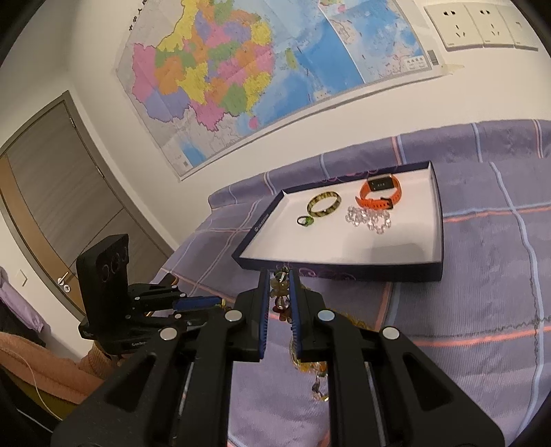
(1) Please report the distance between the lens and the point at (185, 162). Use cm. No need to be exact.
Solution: Looks like 74 cm.
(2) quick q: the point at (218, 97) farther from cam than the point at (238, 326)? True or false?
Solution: true
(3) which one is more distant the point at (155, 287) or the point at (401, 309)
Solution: My answer is the point at (155, 287).
